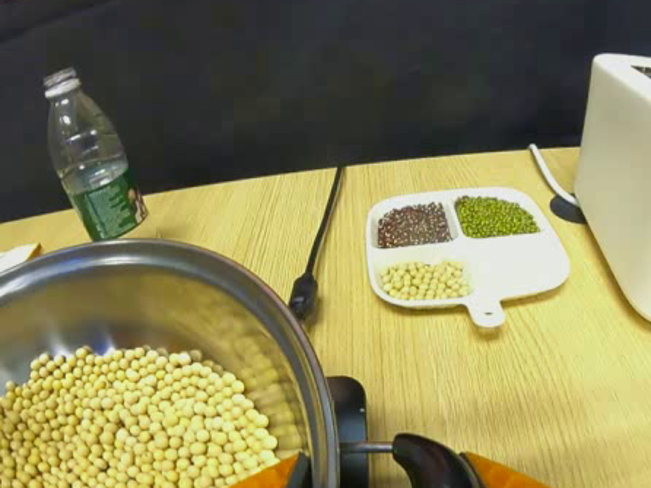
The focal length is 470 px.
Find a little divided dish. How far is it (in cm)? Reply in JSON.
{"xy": [513, 266], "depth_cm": 33.5}
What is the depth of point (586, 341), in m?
0.281
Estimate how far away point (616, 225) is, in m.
0.305
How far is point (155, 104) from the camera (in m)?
0.530
